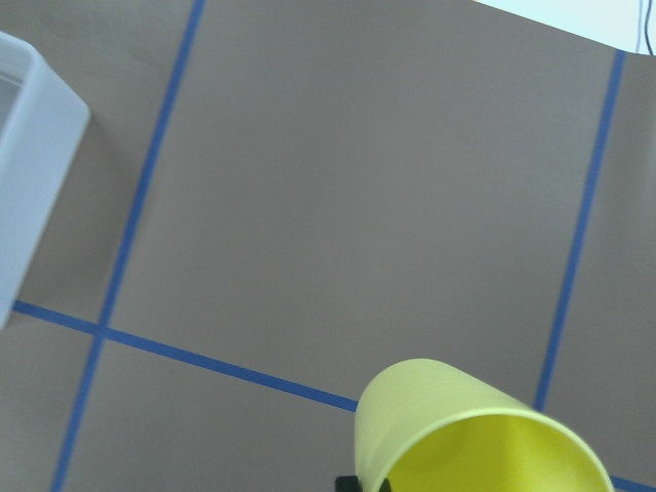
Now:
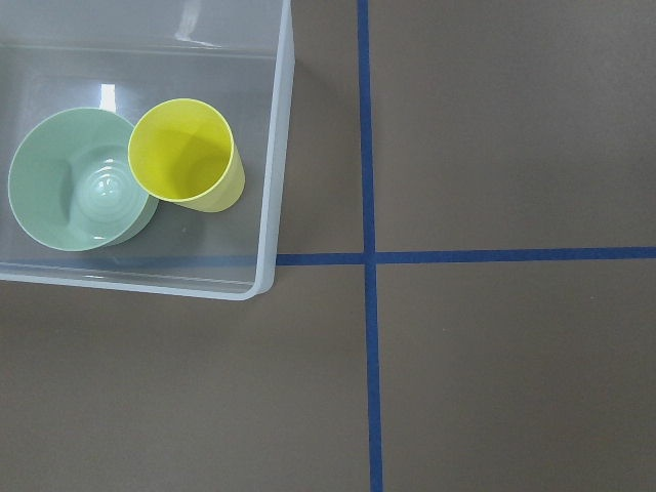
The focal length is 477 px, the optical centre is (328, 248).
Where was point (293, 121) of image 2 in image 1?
[71, 177]
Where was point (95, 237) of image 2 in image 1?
out of view
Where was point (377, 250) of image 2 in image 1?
[111, 326]
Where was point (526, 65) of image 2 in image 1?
[307, 193]
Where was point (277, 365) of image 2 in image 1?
out of view
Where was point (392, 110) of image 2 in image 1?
[168, 196]
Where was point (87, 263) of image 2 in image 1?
out of view
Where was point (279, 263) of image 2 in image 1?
[15, 309]
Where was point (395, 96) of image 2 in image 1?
[175, 184]
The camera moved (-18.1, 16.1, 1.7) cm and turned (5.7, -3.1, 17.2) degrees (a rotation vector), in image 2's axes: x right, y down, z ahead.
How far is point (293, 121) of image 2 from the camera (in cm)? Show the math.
In image 1: (71, 177)
Lens distortion: small
Without the rotation = (71, 177) rotated by (-5.7, 3.1, -17.2) degrees = (101, 298)
Disparity in x = 101 − 293 = -192 px
Pixels from centre = 101 − 328 = -227 px
Depth = (focal length × move right − pixels from centre × move ahead) / disparity = (477 × (-18.1) − (-227) × 1.7) / (-192) = (-8633.7 − (-385.9)) / (-192) = -8247.8 / (-192) = 43.0 cm
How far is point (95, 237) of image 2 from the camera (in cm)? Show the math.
In image 1: out of view, so can't triangulate
Depth by eye ≈ 42.1 cm
